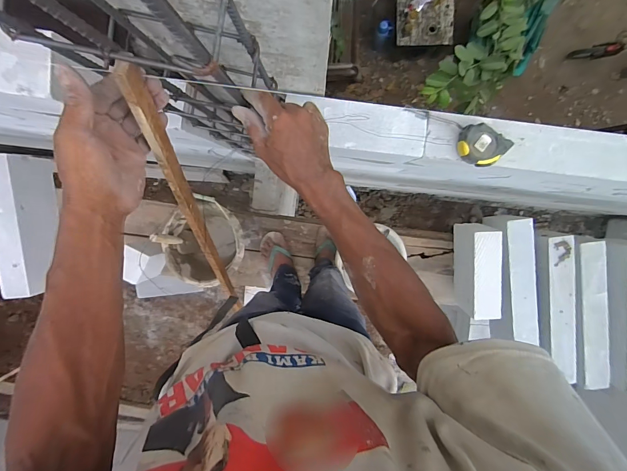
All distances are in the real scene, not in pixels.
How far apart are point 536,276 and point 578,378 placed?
0.494m

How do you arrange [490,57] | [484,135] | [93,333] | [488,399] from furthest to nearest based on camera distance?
1. [490,57]
2. [484,135]
3. [93,333]
4. [488,399]

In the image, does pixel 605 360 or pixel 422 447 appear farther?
pixel 605 360

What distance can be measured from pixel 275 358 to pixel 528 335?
4.360 feet

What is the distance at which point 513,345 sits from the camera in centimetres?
33.7

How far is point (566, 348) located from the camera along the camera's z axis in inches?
53.62

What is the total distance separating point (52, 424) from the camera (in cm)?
30.7

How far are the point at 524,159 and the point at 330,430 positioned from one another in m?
0.734

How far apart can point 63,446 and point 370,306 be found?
32.4 cm

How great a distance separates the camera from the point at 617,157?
76.3cm

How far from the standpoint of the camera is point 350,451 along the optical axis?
24.5 centimetres

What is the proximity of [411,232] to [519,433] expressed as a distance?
4.379 ft

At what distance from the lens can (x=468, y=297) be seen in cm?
134.4

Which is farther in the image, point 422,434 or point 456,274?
point 456,274

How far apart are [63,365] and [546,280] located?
1519 mm

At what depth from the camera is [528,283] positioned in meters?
1.329

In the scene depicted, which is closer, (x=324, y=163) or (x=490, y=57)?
(x=324, y=163)

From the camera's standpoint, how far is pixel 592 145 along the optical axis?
2.496 feet

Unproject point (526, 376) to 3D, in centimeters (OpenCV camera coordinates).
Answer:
(19.2, 12.7, 30.7)

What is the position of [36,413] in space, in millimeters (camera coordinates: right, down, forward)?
(-238, 153, 305)

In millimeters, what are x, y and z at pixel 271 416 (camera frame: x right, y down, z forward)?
(-36, 154, 297)

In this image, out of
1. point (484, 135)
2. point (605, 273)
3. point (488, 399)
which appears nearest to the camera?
point (488, 399)

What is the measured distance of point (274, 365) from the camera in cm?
37.8
